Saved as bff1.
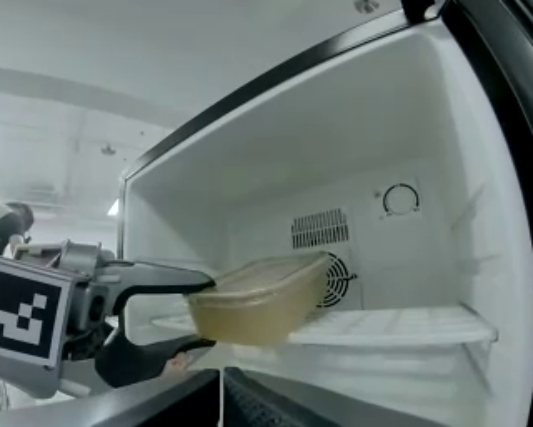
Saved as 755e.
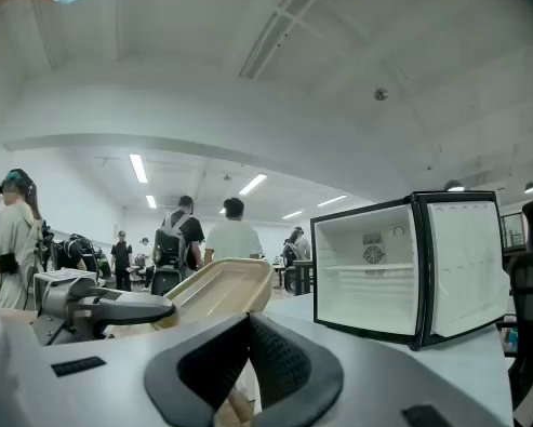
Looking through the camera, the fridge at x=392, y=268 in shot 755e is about 19 inches away.
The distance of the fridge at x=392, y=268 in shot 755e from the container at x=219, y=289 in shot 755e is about 23 inches.
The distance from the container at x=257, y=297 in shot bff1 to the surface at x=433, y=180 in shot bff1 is 10 inches.
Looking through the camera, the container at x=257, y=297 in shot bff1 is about 7 inches away.
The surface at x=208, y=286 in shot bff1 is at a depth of 9 inches.
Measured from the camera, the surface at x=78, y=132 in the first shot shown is 103 inches away.
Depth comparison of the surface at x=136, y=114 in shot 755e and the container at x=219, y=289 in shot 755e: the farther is the surface at x=136, y=114 in shot 755e.
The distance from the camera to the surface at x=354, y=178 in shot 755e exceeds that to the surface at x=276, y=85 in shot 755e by 19 inches.
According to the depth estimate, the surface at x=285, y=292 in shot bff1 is 8 inches from the camera.
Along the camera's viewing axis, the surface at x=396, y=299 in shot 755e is 21 inches out.
